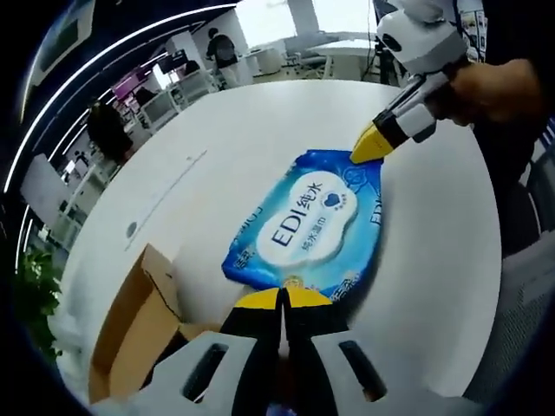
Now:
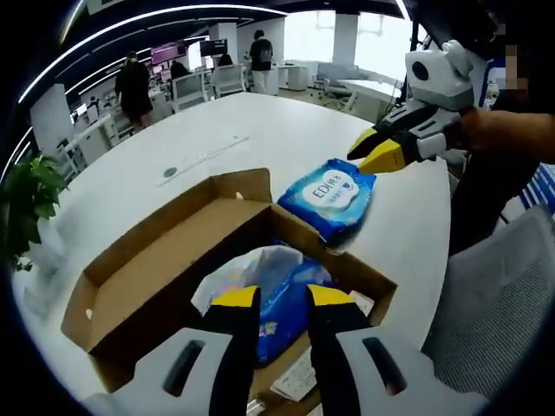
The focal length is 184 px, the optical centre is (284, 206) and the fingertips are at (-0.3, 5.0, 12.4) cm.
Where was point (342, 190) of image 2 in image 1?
[325, 213]
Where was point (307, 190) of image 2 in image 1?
[264, 235]
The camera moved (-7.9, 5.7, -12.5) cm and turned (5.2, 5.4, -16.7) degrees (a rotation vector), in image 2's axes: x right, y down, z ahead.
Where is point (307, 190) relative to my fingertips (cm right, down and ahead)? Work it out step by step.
In image 1: (264, 235)
Lens distortion: small
Without the rotation = (264, 235) rotated by (-5.2, -5.4, 16.7) degrees = (236, 243)
Disparity in x = 236 - 307 = -71 px
Pixels from centre = 236 - 284 = -48 px
Depth = (focal length * move right - pixels from centre * move ahead) / disparity = (184 * (-7.9) - (-48) * (-12.5)) / (-71) = (-1453.6 - 600) / (-71) = -2053.6 / (-71) = 28.9 cm
Right of the camera = (x - centre x) * depth / focal length = (307 - 284) * 28.9 / 184 = 3.6 cm
Down from the camera = (y - centre y) * depth / focal length = (190 - 206) * 28.9 / 184 = -2.5 cm
Offset = (right, down, depth) - fingertips = (3.6, -2.5, 28.9) - (-0.3, 5.0, 12.4) = (3.9, -7.5, 16.5) cm
Is that point where the fingertips would close? no
